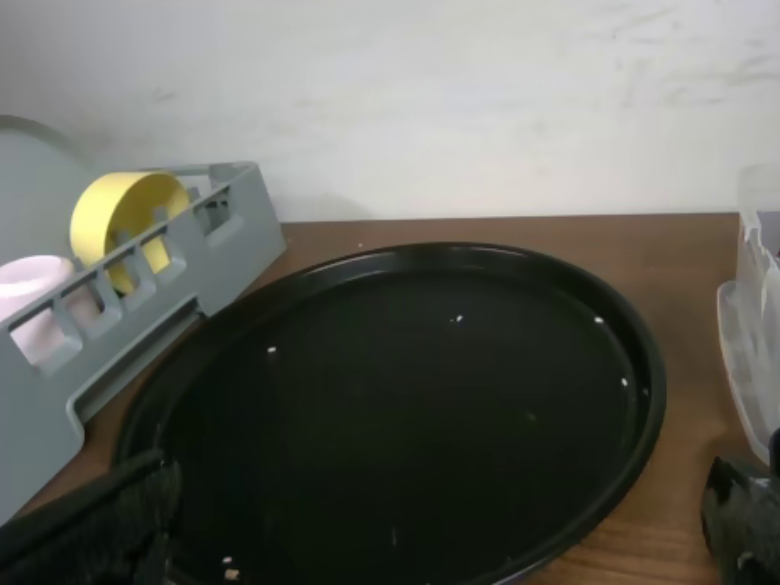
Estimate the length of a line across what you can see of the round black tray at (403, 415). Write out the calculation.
Actual size ≈ 34.0 cm
Edges: (129, 414), (662, 414)
Apparent size = 662 - 129 = 533 px
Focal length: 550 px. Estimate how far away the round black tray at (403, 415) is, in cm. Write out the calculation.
Depth = focal length * actual size / apparent size = 550 * 34.0 / 533 = 35.1 cm
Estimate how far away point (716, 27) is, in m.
0.50
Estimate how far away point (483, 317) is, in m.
0.45
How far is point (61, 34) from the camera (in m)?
0.67
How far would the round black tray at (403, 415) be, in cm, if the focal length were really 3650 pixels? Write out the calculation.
Depth = focal length * actual size / apparent size = 3650 * 34.0 / 533 = 232.8 cm
